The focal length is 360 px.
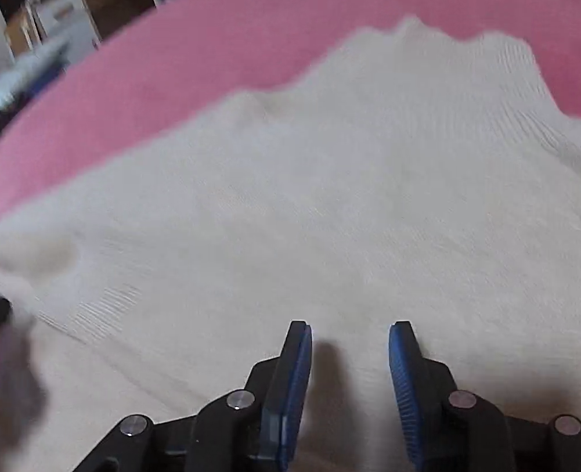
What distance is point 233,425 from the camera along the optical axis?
2.93 inches

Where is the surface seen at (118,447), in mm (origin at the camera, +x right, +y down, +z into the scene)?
(-42, 48, 67)

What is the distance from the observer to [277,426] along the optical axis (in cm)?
7.6

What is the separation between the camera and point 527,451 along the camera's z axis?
58 mm

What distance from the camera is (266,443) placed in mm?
72

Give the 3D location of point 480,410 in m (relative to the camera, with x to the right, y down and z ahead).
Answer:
(0.043, 0.041, 0.069)

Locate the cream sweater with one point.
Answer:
(367, 203)

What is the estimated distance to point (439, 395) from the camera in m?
0.081

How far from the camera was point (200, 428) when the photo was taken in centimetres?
7.3

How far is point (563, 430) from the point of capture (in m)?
0.057

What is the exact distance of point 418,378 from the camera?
8.9 cm
